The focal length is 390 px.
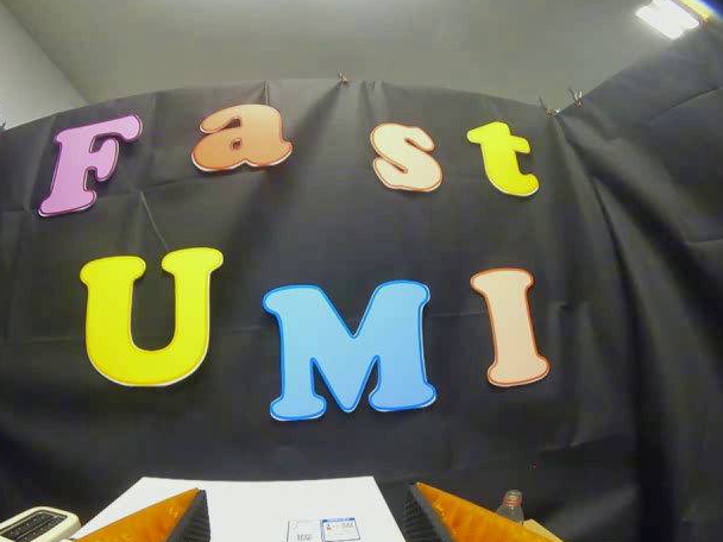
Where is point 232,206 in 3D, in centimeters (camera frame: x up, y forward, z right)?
(16.5, 77.8, -26.9)

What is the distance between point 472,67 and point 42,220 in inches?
90.07

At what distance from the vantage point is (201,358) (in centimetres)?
66.8

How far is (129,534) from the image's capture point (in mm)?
79

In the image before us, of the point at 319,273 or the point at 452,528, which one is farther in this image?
the point at 319,273

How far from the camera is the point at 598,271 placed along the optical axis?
0.873 meters

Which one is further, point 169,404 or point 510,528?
point 169,404

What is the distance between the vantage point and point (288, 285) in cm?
76.8

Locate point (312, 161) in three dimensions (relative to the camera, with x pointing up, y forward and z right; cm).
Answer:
(29.7, 86.4, -10.6)

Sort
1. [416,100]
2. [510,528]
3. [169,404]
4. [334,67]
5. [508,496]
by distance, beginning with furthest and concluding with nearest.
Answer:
[334,67], [416,100], [169,404], [508,496], [510,528]

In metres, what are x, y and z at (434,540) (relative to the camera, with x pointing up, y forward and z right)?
(-0.101, 0.098, 0.030)

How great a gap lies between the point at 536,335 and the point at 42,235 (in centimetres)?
120.0

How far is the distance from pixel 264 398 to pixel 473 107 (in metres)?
1.071

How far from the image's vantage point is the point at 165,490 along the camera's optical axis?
17.52 inches

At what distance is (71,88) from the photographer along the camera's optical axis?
5.000ft

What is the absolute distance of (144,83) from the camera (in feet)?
5.730

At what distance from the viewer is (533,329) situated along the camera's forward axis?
2.773ft

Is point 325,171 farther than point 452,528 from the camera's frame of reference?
Yes

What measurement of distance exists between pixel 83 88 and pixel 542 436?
9.261ft

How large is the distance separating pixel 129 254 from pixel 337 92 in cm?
72.4

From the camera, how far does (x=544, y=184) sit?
0.981 metres

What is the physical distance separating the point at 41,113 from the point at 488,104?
205.4cm

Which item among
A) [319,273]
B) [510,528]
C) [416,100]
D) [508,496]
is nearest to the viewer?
[510,528]
